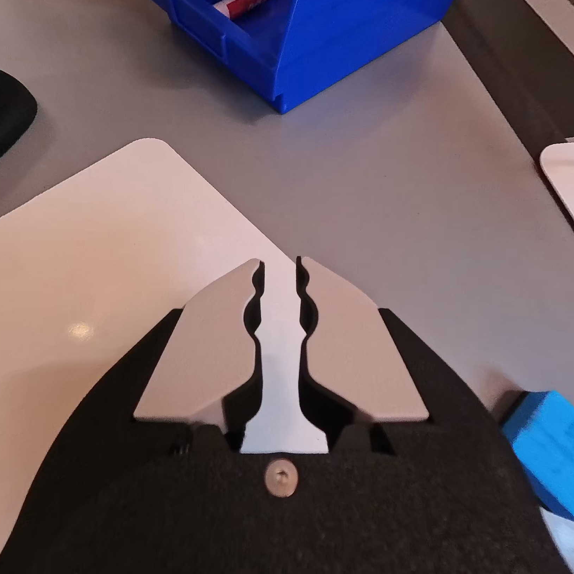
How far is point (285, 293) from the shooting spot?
0.204 m

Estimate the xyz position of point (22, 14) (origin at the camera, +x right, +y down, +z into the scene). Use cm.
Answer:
(-28.3, -29.2, 28.9)

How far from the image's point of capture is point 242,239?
21.6 cm

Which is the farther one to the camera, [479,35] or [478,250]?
[479,35]

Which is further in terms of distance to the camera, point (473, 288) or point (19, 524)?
point (473, 288)

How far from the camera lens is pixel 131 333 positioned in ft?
0.608

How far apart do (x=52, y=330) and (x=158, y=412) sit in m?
0.170

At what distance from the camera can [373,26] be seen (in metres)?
0.253

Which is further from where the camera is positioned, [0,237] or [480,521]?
[0,237]

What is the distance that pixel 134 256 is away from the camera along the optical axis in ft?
0.670

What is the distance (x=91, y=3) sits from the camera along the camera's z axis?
0.304 m

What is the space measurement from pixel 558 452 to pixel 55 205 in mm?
368

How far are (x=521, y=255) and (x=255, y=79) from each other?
0.265 metres

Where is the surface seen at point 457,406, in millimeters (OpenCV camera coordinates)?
(39, 27, 67)

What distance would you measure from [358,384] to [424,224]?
20.4 centimetres

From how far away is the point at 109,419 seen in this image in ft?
0.206

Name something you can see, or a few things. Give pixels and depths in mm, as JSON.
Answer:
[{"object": "blue bin", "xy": [345, 34], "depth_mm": 234}, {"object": "blank whiteboard", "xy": [72, 252], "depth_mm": 201}, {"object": "blue eraser", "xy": [560, 453], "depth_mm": 162}]

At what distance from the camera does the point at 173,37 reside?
29.4 centimetres
